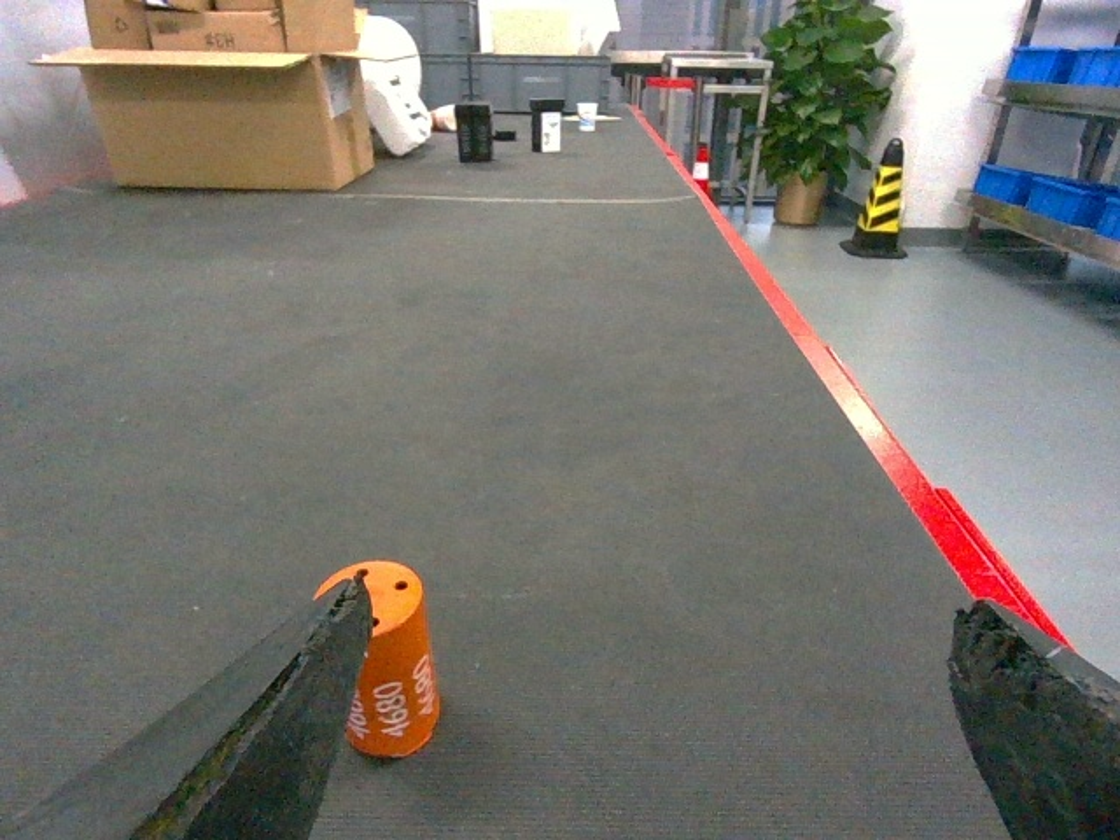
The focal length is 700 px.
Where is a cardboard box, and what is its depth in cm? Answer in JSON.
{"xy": [177, 30], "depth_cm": 131.1}
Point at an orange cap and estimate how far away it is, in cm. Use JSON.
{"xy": [394, 713], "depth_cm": 29.8}
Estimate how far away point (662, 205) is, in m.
1.334
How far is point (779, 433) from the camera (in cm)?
58.3
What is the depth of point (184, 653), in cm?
36.4
